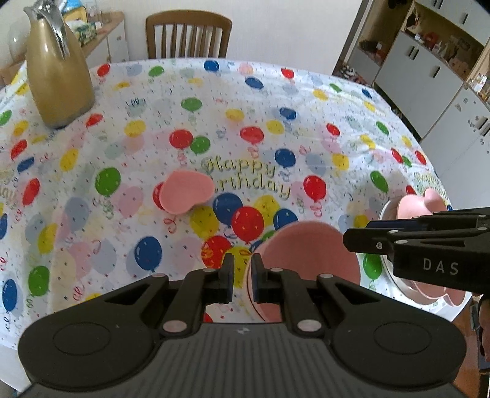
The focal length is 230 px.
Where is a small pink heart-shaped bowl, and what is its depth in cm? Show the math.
Position in the image: (186, 188)
Edge pixels: (160, 202), (208, 176)
Apparent span = √((208 - 160)² + (202 - 176)²) = 55 px
Real span ≈ 7.7 cm
Depth = focal length × real span / apparent span = 230 × 7.7 / 55 = 32.2 cm
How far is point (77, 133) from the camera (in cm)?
34.0
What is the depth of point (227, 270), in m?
0.111
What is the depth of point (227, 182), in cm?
34.9
